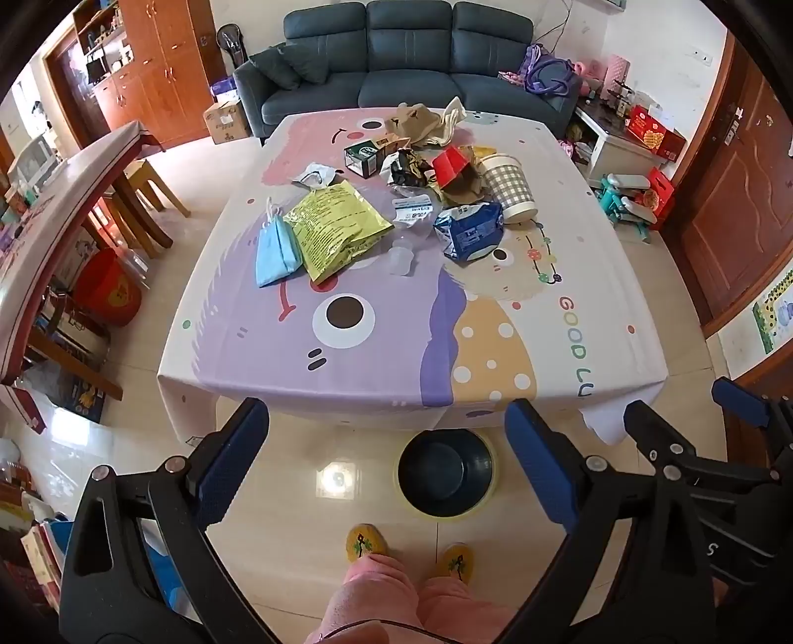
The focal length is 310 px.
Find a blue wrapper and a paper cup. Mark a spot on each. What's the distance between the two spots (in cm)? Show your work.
Blue wrapper: pixel (469, 231), depth: about 34.0 cm
Paper cup: pixel (502, 173), depth: about 35.2 cm
Gap across the image: about 10.4 cm
Depth gap = 35.2 - 34.0 = 1.2 cm
Straight-line distance = sqrt(gap across the image^2 + depth gap^2) = sqrt(10.4^2 + 1.2^2) = 10.5 cm
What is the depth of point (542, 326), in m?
0.310
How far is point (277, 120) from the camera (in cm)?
156.0
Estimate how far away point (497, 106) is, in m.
1.492
